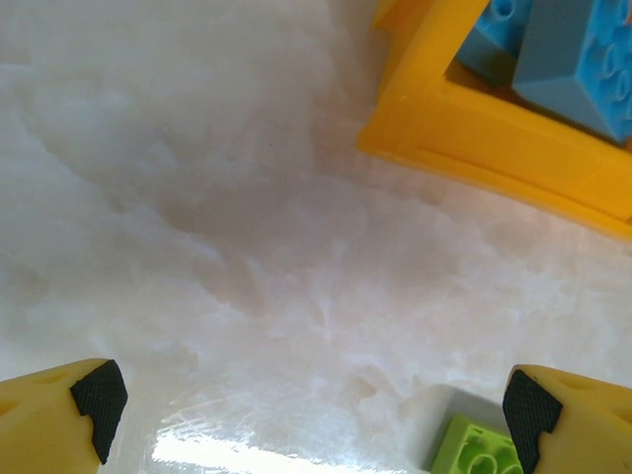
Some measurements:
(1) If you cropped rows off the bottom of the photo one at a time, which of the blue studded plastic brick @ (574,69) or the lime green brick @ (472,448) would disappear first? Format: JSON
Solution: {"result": "the lime green brick"}
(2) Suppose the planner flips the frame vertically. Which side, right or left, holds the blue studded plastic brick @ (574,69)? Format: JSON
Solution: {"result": "right"}
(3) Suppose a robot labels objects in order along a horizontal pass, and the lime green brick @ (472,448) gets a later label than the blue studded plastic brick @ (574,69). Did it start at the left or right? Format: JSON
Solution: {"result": "right"}
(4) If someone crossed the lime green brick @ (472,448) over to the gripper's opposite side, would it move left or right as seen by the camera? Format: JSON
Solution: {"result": "left"}
